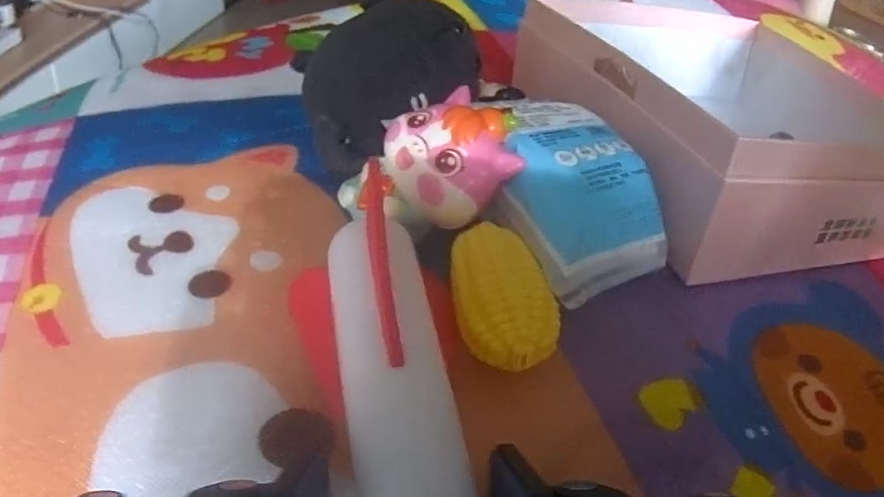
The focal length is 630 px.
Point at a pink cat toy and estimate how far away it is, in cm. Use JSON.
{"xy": [444, 165], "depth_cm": 21.5}
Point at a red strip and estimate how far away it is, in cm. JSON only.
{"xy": [387, 302], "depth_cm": 16.8}
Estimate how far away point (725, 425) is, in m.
0.185
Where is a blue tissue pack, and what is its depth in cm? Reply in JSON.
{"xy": [586, 198], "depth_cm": 21.2}
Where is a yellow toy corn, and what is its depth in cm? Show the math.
Location: (504, 299)
Opposite edges: (465, 230), (533, 367)
Span in the image = √((533 − 465)² + (367 − 230)²) = 153 px
Physical span ≈ 4.9 cm
Depth = focal length × physical span ÷ span in the image = 630 × 4.9 ÷ 153 = 20.2 cm
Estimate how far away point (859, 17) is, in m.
1.402
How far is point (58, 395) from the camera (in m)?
0.182
